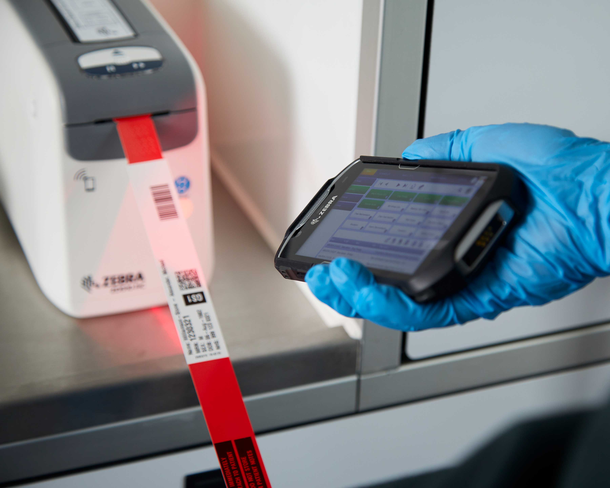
Q: Jaw opening for the rugged handheld mobile computer? (Unit: inches) A rough figure will do.
A: 3 in
Q: Any idea how wide the white paper label strip is? (Unit: inches) A rough figure will do.
A: 1 in
Q: Set the gripper width for the black protective case: how wide is it? (Unit: inches) A rough figure will do.
A: 3 in
Q: Wider than 2 in? I mean the touchscreen display.
A: yes
Q: Along whichever side is longest, how long is the white paper label strip? (Unit: inches) A rough figure will do.
A: 6 in
